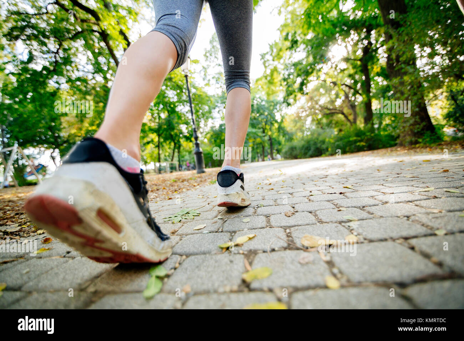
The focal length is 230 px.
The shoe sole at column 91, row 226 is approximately 9.8 cm in width.
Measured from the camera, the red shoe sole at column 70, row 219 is 34.6 cm away.
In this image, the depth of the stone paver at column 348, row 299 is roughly 33.2 cm.
